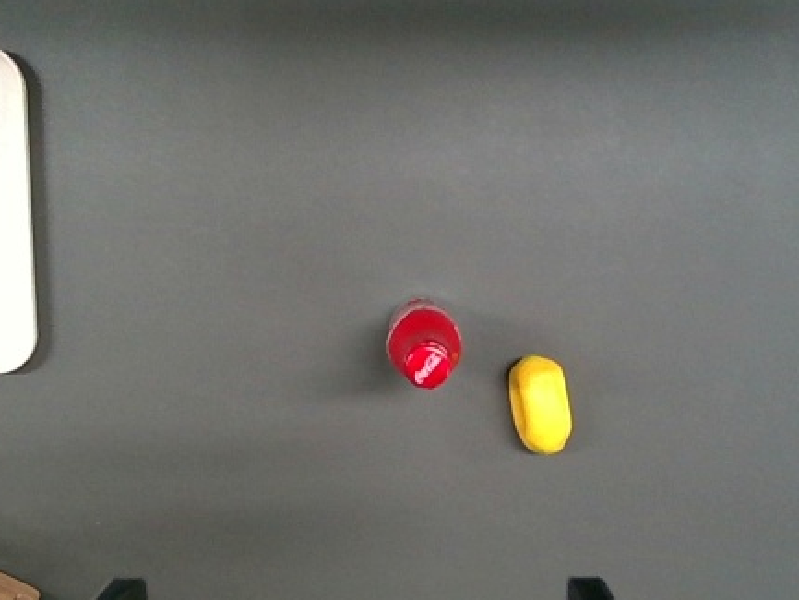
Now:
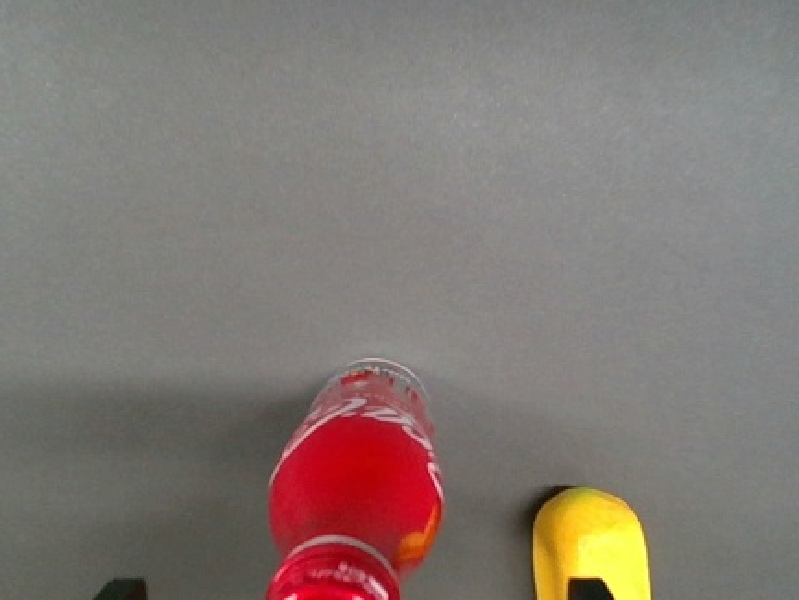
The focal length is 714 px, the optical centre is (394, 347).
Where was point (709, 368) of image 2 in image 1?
[596, 289]
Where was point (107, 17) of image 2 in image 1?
[275, 128]
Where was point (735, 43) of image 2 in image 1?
[596, 120]
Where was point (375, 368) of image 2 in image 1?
[421, 299]
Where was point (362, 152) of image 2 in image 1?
[408, 188]
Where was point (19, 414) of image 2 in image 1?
[234, 336]
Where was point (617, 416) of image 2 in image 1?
[549, 318]
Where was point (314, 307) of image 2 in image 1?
[387, 270]
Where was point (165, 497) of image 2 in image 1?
[313, 376]
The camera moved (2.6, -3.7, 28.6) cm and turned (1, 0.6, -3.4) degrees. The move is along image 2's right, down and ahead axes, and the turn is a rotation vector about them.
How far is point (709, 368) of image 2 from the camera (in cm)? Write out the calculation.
In image 1: (596, 289)
Lens distortion: small
Corrected for the turn = (596, 289) rotated by (-1, -0.6, 3.4) degrees = (590, 313)
Parallax in x = 590 − 709 = -119 px
Pixels from centre = 590 − 394 = 196 px
Depth = (focal length × move right − pixels from centre × move ahead) / parallax = (714 × 2.6 − 196 × 28.6) / (-119) = (1856.4 − 5605.6) / (-119) = -3749.2 / (-119) = 31.5 cm
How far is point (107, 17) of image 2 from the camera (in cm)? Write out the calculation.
In image 1: (275, 128)
Lens distortion: small
Corrected for the turn = (275, 128) rotated by (-1, -0.6, 3.4) degrees = (281, 134)
Parallax in x = 281 − 107 = 174 px
Pixels from centre = 281 − 394 = -113 px
Depth = (focal length × move right − pixels from centre × move ahead) / parallax = (714 × 2.6 − (-113) × 28.6) / 174 = (1856.4 − (-3231.8)) / 174 = 5088.2 / 174 = 29.2 cm
